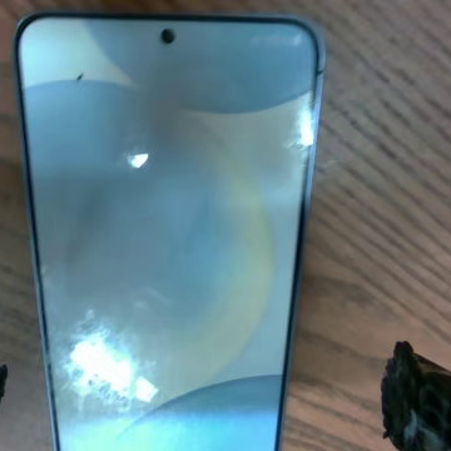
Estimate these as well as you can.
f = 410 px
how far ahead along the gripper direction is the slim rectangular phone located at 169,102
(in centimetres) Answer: 3.6
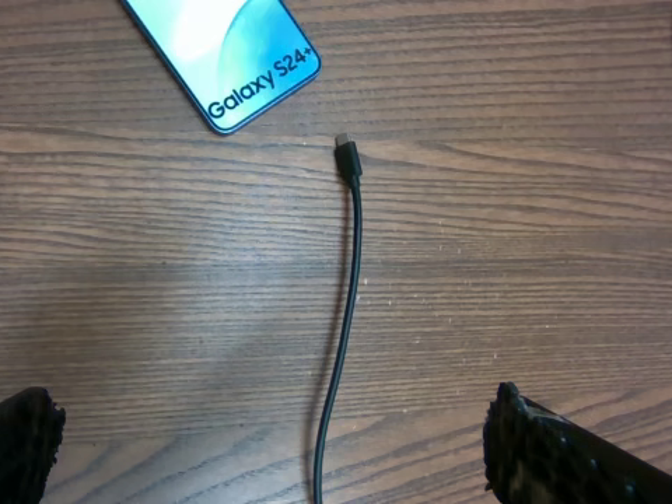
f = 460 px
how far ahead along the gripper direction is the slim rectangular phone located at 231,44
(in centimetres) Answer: 20.4
